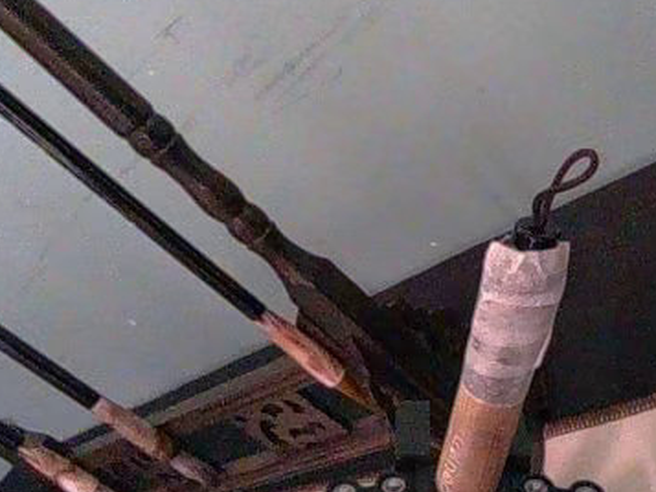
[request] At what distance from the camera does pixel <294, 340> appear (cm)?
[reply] 25.7 centimetres
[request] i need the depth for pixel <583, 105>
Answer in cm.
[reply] 36.9 centimetres
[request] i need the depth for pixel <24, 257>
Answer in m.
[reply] 0.629 metres
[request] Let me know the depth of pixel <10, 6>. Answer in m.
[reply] 0.207 metres
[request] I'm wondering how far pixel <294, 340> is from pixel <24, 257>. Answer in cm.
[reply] 44.0 centimetres
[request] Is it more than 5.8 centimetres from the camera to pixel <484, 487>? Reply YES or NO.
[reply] YES
